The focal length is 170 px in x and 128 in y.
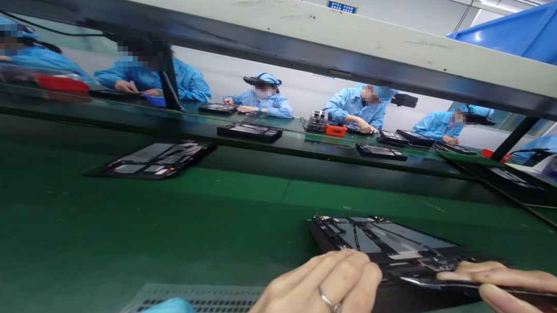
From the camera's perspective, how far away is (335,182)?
3.986 feet

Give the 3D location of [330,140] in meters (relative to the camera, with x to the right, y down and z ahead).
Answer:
(0.312, -0.126, 0.983)

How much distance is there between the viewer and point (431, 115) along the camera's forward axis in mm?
1047

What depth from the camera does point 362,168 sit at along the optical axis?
1.148 m

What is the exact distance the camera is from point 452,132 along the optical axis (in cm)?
108.8

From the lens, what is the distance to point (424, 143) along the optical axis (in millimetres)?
874

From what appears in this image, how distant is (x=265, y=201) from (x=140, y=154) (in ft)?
1.366

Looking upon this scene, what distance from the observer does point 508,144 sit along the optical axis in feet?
2.169

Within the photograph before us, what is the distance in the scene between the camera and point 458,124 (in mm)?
1062

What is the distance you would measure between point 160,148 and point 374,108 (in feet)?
4.397

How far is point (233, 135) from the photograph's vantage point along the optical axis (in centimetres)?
82.9

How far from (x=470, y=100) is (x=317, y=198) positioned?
1.007m

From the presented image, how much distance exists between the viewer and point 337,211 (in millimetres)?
381

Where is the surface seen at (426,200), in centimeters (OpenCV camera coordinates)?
(44.6, 18.9, 41.4)

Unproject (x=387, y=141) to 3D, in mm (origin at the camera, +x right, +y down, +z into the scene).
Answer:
(650, -111, 860)
